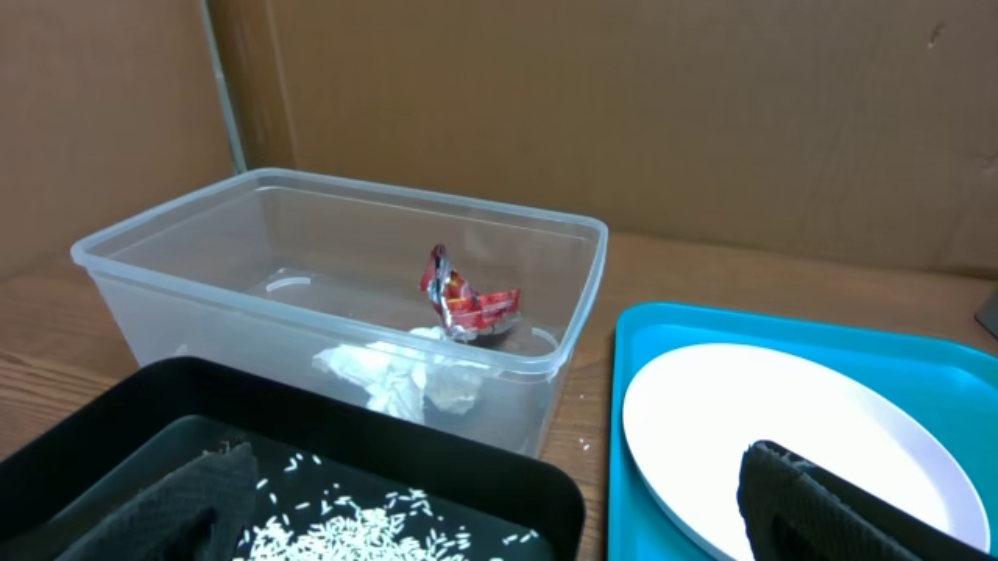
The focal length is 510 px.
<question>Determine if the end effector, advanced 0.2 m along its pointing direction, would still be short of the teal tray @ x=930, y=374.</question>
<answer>yep</answer>
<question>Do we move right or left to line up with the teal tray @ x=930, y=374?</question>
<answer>Easy: right.</answer>
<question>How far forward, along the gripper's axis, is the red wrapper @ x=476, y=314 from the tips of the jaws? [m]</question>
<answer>Roughly 0.228 m.</answer>
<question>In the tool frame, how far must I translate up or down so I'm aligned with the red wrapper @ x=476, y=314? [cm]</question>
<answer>The gripper should go 9.9 cm down.</answer>
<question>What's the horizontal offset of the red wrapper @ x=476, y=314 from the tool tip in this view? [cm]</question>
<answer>1.6 cm left or so.</answer>
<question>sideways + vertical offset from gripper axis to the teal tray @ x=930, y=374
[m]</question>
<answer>Move the gripper 0.335 m right and 0.166 m down.</answer>
